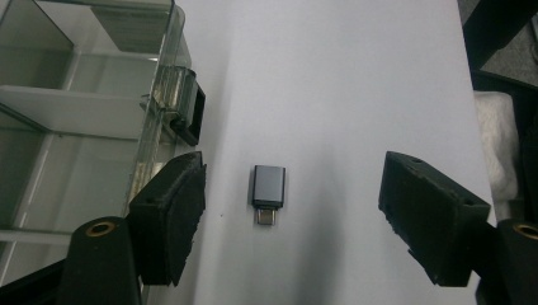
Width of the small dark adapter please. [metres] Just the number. 0.014
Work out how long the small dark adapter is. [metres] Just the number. 0.026
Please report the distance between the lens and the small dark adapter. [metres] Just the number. 0.127
